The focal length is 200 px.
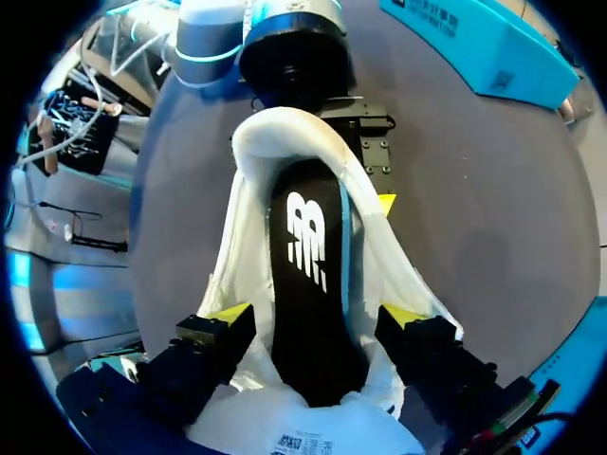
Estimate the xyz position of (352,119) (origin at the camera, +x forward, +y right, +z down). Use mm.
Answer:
(127, 26, -82)

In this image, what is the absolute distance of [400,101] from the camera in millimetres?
180

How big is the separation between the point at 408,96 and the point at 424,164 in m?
0.097

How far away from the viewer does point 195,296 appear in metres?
0.207

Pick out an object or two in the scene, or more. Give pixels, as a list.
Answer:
- insole (309,257)
- tongue (303,431)

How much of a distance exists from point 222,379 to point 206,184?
0.748 feet

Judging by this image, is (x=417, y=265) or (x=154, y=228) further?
(x=154, y=228)

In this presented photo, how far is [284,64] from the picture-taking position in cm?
8.3

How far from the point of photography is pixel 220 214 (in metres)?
0.211

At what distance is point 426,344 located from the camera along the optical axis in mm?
61

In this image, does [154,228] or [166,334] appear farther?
[154,228]

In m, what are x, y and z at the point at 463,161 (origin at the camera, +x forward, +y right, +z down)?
(0.158, 0.153, -0.075)

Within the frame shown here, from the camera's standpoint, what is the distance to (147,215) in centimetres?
25.2

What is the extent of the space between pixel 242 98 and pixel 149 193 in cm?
23.1

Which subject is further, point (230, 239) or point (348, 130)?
point (348, 130)

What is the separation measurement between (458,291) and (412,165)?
129mm

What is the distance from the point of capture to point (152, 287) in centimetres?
23.1

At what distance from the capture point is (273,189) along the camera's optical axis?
12.2 cm
